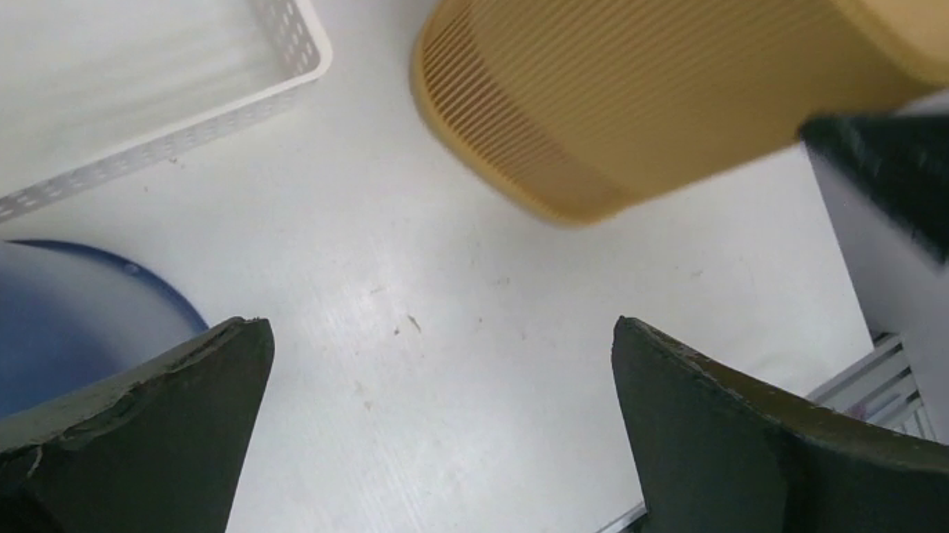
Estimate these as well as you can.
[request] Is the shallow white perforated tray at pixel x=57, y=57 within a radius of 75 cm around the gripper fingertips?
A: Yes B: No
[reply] A
